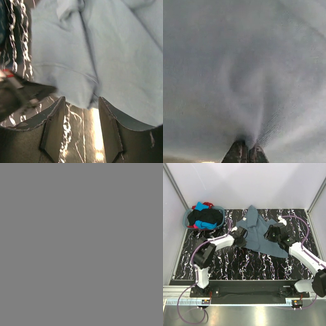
> Say the depth of the fabric @ [235, 36].
13.6 cm
> distance from camera to the spot at pixel [258, 141]?
15.1 cm
> What depth would a depth sensor at the camera report for the spot at pixel [256, 147]?
14.2 cm
